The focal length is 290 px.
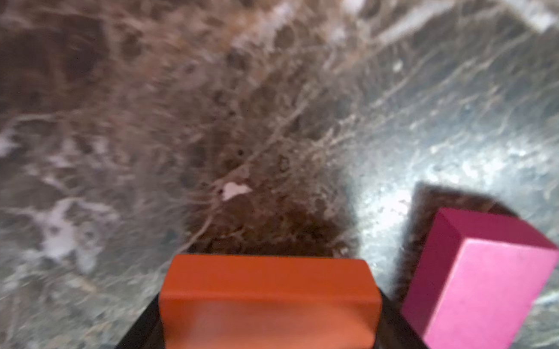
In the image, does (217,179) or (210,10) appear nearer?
(210,10)

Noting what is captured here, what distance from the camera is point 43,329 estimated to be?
0.397 feet

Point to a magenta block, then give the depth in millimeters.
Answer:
[487, 299], 94 millimeters

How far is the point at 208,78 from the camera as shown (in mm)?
79

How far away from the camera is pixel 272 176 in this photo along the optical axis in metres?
0.092

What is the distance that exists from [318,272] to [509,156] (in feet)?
0.217

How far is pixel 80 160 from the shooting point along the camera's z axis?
90mm

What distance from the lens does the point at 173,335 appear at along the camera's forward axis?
86mm

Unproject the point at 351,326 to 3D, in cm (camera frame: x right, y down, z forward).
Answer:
(1.9, 3.8, 8.5)

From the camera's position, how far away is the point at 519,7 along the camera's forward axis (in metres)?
0.072

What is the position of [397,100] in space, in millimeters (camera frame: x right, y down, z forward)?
(34, -20, 82)

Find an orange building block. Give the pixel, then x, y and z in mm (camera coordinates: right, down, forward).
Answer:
(267, 313), at (-4, 34, 82)

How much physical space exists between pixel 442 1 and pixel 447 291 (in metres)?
0.077

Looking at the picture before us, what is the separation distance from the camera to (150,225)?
100 millimetres

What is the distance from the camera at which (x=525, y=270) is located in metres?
0.089

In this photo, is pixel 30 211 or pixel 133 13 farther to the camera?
pixel 30 211

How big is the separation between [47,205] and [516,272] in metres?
0.148
